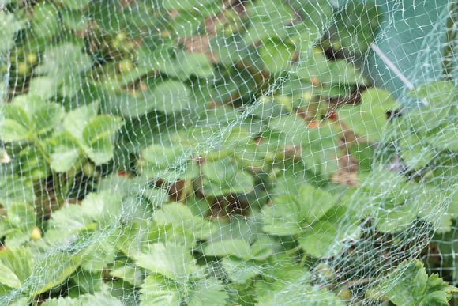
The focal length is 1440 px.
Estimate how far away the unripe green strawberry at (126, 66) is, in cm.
207.1
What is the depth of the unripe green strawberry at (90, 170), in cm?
198.8
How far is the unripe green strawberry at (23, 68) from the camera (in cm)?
214.6
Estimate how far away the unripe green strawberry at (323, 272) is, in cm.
168.6
